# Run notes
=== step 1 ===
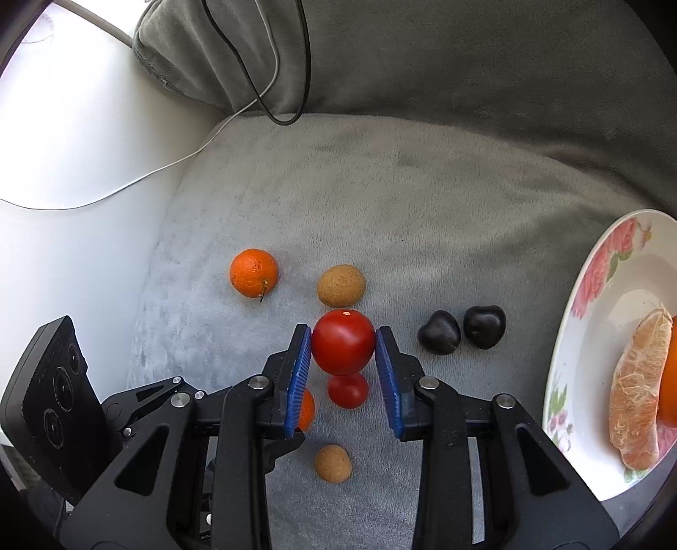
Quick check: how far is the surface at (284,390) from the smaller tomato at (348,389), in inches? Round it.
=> The distance is about 3 inches.
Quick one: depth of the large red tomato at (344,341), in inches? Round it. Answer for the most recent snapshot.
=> It's about 4 inches away.
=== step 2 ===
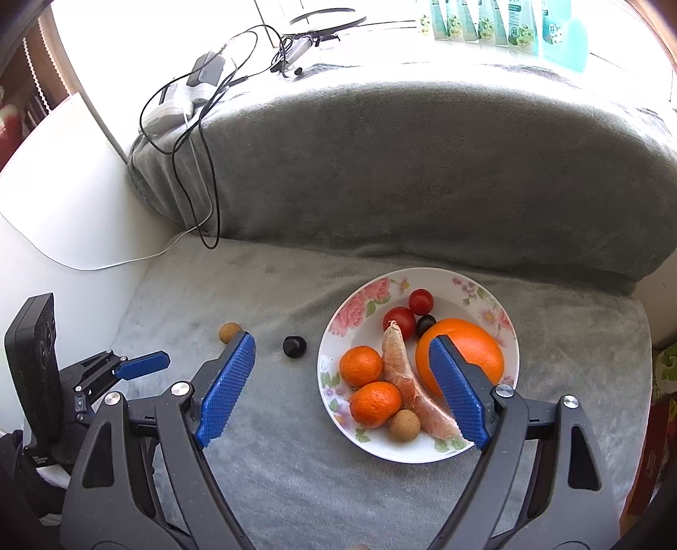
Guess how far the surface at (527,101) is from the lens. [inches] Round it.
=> It's 5 inches away.
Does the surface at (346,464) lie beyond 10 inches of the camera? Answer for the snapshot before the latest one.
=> No
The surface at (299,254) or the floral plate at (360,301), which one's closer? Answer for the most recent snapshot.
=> I'd say the floral plate at (360,301).
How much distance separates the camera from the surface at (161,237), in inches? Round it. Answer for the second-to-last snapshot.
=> Maybe 12 inches.
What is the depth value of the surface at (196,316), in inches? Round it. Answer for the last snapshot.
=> 13 inches, roughly.
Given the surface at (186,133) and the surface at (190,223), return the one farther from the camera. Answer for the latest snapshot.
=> The surface at (190,223) is deeper.
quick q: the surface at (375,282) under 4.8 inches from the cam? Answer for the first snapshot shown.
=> No
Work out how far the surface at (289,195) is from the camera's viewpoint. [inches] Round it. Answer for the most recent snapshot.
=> I'd estimate 12 inches.
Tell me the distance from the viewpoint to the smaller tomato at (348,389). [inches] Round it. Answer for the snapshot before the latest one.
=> Close to 5 inches.
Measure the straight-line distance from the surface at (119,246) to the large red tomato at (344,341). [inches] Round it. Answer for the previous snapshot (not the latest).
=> Close to 14 inches.
